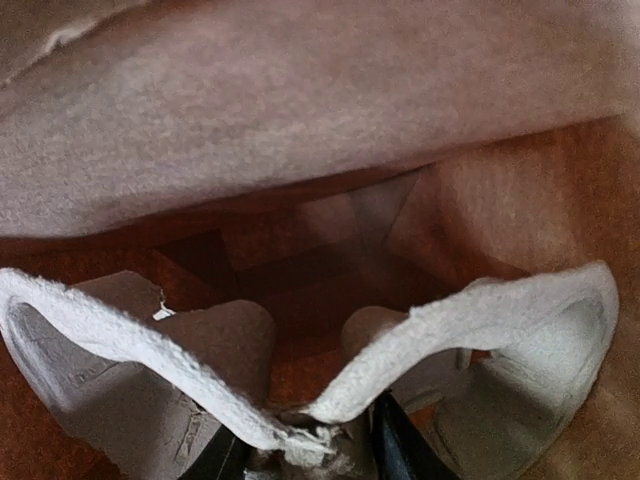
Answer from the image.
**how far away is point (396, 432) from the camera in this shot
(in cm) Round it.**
7 cm

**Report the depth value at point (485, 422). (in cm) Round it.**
10 cm

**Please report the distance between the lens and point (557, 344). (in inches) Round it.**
3 in

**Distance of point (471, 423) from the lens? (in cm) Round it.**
10 cm

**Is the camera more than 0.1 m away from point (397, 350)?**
No

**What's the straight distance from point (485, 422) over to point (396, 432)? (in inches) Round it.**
2 in

